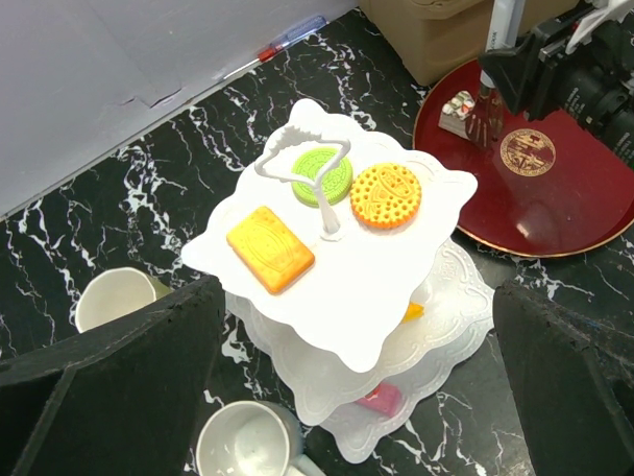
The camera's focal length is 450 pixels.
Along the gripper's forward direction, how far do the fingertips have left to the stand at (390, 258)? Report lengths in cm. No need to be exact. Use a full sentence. The forward offset of the stand at (390, 258) from the gripper's fingertips along the gripper's axis is 9 cm.
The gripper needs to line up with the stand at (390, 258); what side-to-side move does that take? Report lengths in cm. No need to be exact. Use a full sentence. Compared with the fingertips, the stand at (390, 258) sits off to the side by 2 cm to the right.
